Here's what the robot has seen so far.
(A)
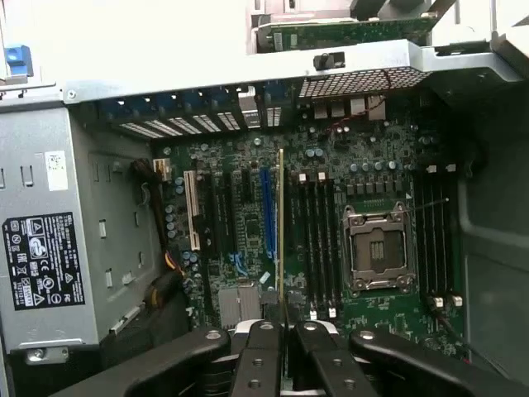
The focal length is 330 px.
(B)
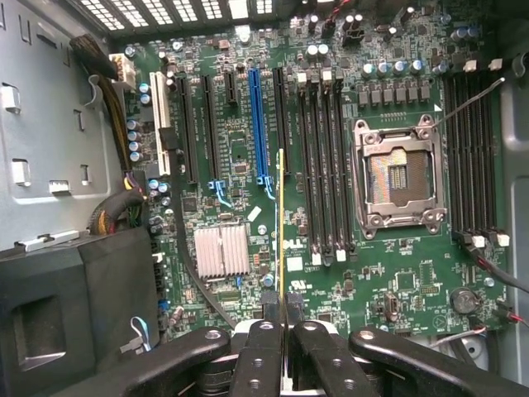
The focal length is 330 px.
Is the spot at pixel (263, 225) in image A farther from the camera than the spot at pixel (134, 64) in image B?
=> Yep
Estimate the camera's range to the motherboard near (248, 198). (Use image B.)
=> 28.6 cm
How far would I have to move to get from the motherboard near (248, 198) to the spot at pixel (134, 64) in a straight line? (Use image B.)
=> 15.3 cm
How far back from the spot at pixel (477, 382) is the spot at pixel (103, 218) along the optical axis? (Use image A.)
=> 17.2 cm
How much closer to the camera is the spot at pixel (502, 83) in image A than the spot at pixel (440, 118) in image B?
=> 5.4 cm
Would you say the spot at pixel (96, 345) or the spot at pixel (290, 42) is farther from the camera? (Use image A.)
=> The spot at pixel (290, 42)
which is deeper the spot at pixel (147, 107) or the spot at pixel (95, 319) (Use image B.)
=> The spot at pixel (147, 107)
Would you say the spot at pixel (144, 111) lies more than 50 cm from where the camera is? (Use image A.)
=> Nope
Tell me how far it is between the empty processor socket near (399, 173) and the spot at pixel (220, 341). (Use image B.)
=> 23.2 cm
